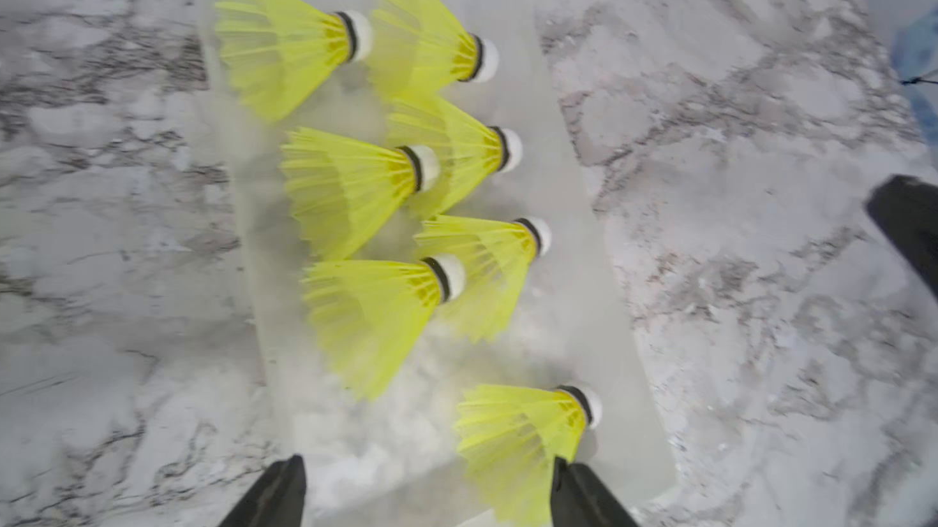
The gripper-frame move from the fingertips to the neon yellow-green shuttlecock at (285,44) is 6.5 cm to the left, 7.2 cm up and 15.4 cm forward.
